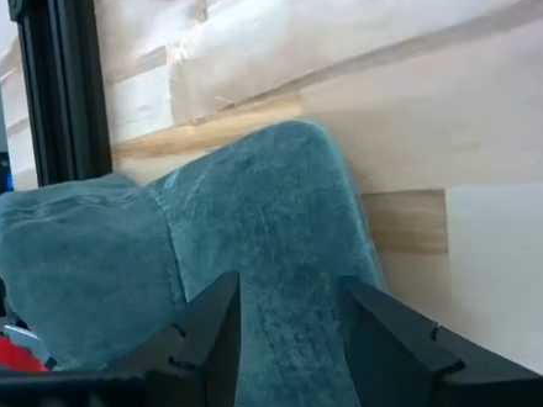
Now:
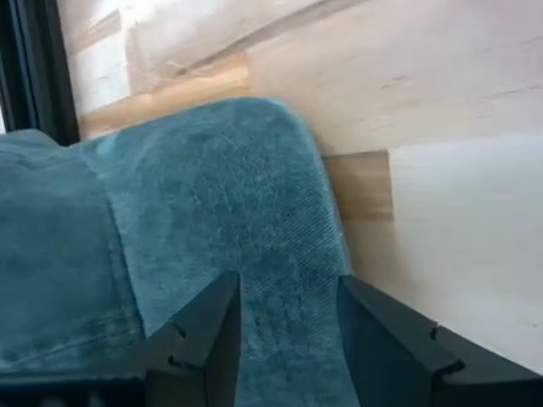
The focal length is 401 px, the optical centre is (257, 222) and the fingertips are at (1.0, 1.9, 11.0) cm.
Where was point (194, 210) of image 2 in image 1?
[236, 232]
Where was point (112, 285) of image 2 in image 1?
[171, 306]
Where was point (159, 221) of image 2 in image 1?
[208, 244]
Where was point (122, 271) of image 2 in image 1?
[179, 293]
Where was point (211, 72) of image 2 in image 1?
[261, 108]
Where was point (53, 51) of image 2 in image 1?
[93, 82]
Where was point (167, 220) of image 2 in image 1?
[214, 243]
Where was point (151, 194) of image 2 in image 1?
[201, 220]
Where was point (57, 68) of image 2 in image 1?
[95, 99]
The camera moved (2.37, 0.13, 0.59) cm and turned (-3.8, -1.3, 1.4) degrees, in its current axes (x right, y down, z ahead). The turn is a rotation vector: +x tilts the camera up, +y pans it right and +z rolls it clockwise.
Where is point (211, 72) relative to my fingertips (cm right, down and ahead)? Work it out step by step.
Same point in image 1: (261, 108)
Lens distortion: small
Corrected for the turn = (261, 108) rotated by (3.8, 1.3, -1.4) degrees = (267, 78)
Disparity in x = 267 - 211 = 56 px
Pixels from centre = 267 - 257 = 10 px
Depth = (focal length × move right - pixels from centre × move ahead) / disparity = (401 × 2.37 - 10 × 0.59) / 56 = (950.37 - 5.9) / 56 = 944.47 / 56 = 16.9 cm
Right of the camera = (x - centre x) × depth / focal length = (211 - 257) × 16.9 / 401 = -1.9 cm
Down from the camera = (y - centre y) × depth / focal length = (72 - 222) × 16.9 / 401 = -6.3 cm
From the fingertips = (right, down, depth) - fingertips = (-1.9, -6.3, 16.9) - (1.0, 1.9, 11.0) = (-2.9, -8.2, 5.9) cm
Would the fingertips close on that exact spot? no
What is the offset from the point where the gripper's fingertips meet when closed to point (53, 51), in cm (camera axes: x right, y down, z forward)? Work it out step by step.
Same point in image 1: (93, 82)
Lens distortion: small
Corrected for the turn = (93, 82) rotated by (3.8, 1.3, -1.4) degrees = (96, 57)
Disparity in x = 96 - 53 = 43 px
Pixels from centre = 96 - 257 = -161 px
Depth = (focal length × move right - pixels from centre × move ahead) / disparity = (401 × 2.37 - (-161) × 0.59) / 43 = (950.37 - (-94.99)) / 43 = 1045.36 / 43 = 24.3 cm
Right of the camera ≈ -12.6 cm
Down from the camera ≈ -10.5 cm
From the fingertips = (right, down, depth) - fingertips = (-12.6, -10.5, 24.3) - (1.0, 1.9, 11.0) = (-13.6, -12.4, 13.3) cm
Would the fingertips close on that exact spot? no
